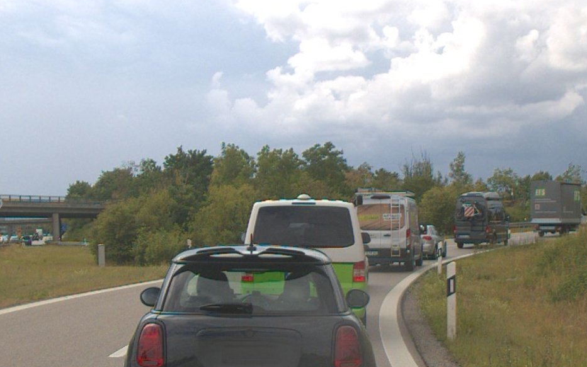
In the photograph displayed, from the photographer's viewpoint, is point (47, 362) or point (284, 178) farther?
point (284, 178)

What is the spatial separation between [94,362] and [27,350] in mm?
1535

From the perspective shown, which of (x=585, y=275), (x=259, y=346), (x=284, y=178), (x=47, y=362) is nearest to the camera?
(x=259, y=346)

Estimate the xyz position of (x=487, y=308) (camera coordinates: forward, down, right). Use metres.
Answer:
(19.73, 2.30, 3.75)

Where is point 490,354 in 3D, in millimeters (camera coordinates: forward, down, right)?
(12537, 2009, 2428)

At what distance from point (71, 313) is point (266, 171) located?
5695cm

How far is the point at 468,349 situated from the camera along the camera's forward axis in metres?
12.8

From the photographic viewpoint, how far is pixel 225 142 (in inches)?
3006

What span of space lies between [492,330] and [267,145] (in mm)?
60158

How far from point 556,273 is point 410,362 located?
16.2 meters

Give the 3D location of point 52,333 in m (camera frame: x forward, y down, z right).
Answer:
(14.90, 2.12, -3.58)

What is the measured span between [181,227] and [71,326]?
162ft

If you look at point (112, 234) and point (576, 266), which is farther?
point (112, 234)

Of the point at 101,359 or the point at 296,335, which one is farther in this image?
the point at 101,359

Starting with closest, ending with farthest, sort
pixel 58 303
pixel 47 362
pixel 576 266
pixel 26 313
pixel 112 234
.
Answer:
pixel 47 362 → pixel 26 313 → pixel 58 303 → pixel 576 266 → pixel 112 234

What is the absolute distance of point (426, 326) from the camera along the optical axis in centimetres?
1688

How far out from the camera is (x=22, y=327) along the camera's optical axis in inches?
620

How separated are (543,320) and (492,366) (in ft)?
28.8

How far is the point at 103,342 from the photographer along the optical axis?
13.8 m

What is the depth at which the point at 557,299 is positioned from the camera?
22652 millimetres

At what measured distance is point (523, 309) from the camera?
73.3 feet

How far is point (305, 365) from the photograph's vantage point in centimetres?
631

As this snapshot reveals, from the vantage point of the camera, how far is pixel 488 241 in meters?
48.2
